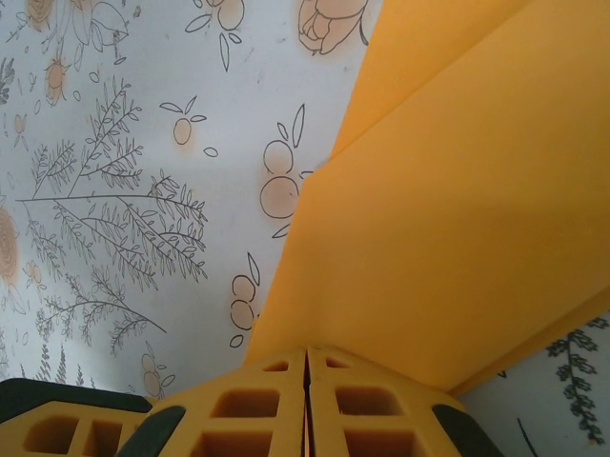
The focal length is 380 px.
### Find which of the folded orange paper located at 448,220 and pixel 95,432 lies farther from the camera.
pixel 95,432

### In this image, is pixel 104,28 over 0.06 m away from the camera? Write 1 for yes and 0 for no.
1

